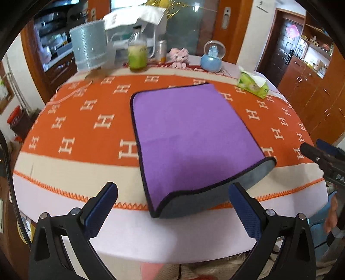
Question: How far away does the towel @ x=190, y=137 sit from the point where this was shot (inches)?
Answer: It's about 11.3 inches away.

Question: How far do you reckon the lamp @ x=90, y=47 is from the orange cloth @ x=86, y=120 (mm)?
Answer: It's about 264 millimetres.

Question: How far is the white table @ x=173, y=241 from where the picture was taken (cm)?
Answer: Looks like 17.5 centimetres.

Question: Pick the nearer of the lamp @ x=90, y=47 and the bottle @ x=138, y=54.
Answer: The lamp, it seems.

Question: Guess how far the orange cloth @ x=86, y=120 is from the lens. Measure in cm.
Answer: Around 30.0 centimetres.

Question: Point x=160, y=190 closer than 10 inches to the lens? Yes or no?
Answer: Yes

